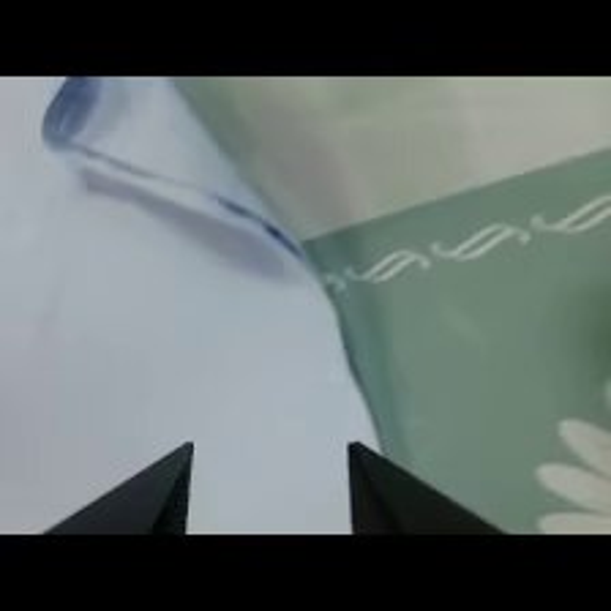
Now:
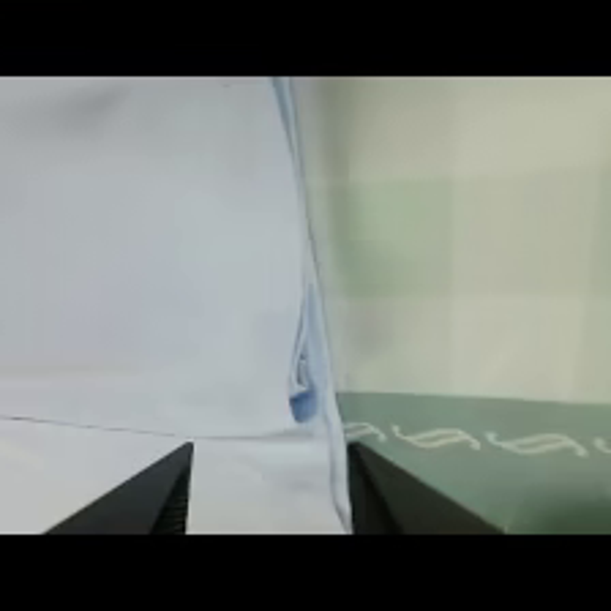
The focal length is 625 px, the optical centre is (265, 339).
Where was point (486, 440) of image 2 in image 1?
[535, 227]
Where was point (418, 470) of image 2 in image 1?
[470, 295]
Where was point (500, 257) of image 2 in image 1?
out of view
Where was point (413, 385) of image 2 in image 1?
[445, 182]
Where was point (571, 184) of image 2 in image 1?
out of view
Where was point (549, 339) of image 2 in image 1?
out of view
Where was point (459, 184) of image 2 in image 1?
out of view
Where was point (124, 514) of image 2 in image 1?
on the gripper
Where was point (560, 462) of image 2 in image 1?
out of view
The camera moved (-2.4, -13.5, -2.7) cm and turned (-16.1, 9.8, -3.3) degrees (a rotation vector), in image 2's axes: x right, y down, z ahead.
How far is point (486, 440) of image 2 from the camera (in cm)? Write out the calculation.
In image 1: (535, 227)
Lens distortion: small
Corrected for the turn = (535, 227) rotated by (16.1, -9.8, 3.3) degrees = (444, 58)
Disparity in y = 58 - 440 = -382 px
Pixels from centre = 58 - 339 = -281 px
Depth = (focal length × move down - pixels from centre × move ahead) / disparity = (625 × (-13.5) - (-281) × (-2.7)) / (-382) = (-8437.5 - 758.7) / (-382) = -9196.2 / (-382) = 24.1 cm
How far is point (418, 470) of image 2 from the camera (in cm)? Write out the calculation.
In image 1: (470, 295)
Lens distortion: small
Corrected for the turn = (470, 295) rotated by (16.1, -9.8, 3.3) degrees = (372, 125)
Disparity in y = 125 - 470 = -345 px
Pixels from centre = 125 - 339 = -214 px
Depth = (focal length × move down - pixels from centre × move ahead) / disparity = (625 × (-13.5) - (-214) × (-2.7)) / (-345) = (-8437.5 - 577.8) / (-345) = -9015.3 / (-345) = 26.1 cm
